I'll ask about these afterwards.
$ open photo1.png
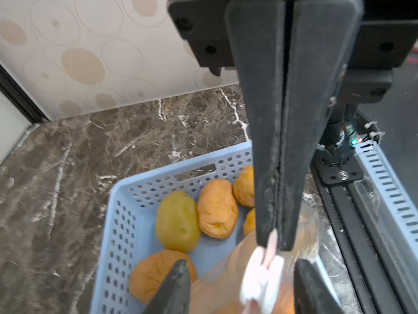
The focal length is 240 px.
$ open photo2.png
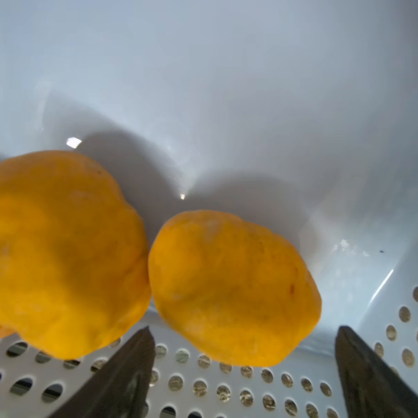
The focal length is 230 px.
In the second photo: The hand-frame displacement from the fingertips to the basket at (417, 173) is 3.7 in to the right, 1.8 in up and 2.4 in forward.
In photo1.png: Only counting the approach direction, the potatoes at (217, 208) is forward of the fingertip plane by 8.2 in.
